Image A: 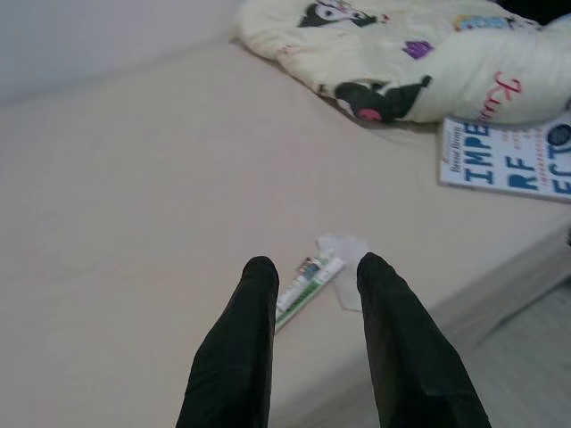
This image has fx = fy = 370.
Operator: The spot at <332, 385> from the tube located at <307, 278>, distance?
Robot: About 12.8 centimetres.
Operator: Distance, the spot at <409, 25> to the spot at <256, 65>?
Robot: About 36.4 centimetres.
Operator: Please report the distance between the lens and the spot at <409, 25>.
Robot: About 83.2 centimetres.
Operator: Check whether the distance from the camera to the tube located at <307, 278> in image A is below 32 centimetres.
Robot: No.
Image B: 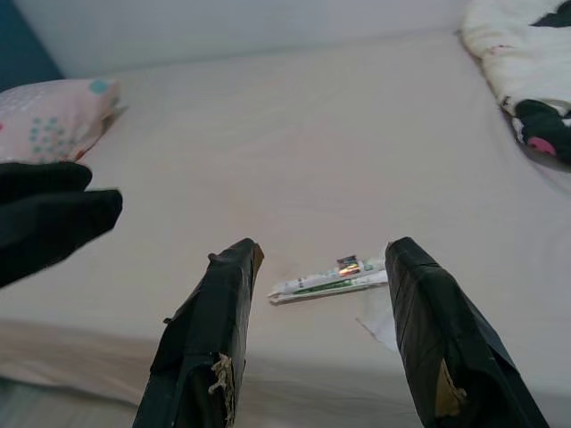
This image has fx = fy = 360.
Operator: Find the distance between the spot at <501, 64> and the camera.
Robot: About 65.1 centimetres.
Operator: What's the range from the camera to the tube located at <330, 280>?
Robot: About 43.5 centimetres.
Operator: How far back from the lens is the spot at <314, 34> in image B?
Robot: About 96.3 centimetres.
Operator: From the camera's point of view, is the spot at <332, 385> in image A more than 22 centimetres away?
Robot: Yes.
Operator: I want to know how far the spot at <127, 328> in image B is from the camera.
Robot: About 48.5 centimetres.
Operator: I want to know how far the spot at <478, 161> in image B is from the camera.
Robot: About 54.6 centimetres.
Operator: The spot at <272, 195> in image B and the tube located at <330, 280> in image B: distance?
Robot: About 20.6 centimetres.
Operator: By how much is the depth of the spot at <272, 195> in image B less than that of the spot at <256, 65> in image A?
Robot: 25.4 centimetres.
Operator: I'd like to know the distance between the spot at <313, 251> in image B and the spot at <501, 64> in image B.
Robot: About 49.8 centimetres.
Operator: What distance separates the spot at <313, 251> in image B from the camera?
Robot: About 49.2 centimetres.
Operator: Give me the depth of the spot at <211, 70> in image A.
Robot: About 85.5 centimetres.
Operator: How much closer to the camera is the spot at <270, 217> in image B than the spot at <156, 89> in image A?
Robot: 26.4 centimetres.
